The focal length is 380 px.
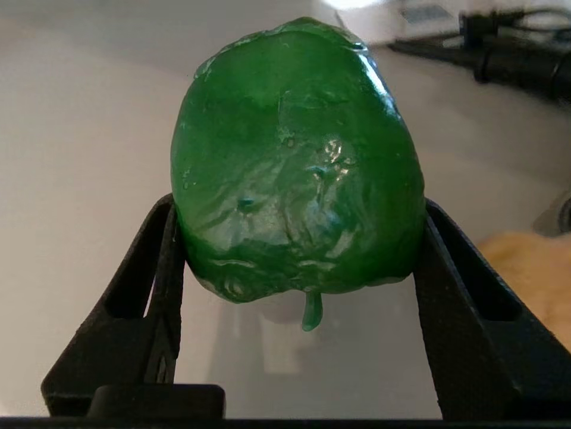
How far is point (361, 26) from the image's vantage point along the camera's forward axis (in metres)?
0.331

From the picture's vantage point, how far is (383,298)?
0.186 meters

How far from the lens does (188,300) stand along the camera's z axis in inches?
7.43

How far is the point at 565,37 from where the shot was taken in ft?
0.928

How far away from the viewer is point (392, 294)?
0.187 m

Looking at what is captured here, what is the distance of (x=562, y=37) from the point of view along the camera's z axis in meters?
0.283

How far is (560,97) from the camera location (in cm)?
26.3

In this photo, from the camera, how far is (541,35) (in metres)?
0.291
